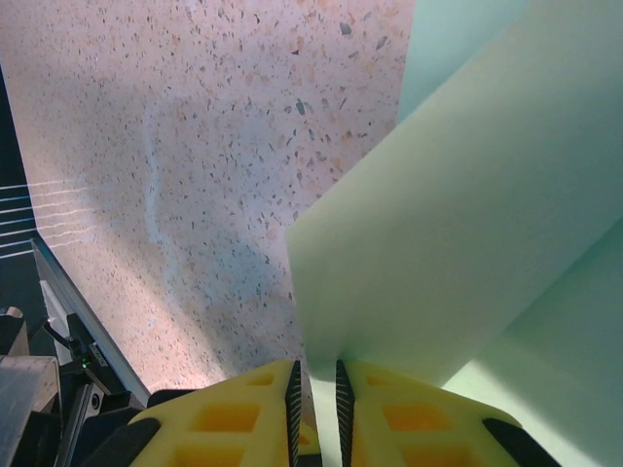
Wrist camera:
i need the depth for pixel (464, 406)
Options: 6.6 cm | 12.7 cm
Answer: 6.6 cm
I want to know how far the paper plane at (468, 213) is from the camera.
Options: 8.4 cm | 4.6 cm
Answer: 8.4 cm
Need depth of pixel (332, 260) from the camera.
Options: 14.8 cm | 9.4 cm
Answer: 9.4 cm
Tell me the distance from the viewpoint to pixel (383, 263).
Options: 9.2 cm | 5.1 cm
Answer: 9.2 cm
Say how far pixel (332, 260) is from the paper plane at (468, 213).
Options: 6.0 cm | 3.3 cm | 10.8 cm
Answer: 3.3 cm
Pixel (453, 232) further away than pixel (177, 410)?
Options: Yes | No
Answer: Yes
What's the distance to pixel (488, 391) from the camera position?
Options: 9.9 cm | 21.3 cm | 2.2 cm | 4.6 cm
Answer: 9.9 cm
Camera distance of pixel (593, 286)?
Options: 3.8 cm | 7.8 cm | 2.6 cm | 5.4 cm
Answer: 7.8 cm
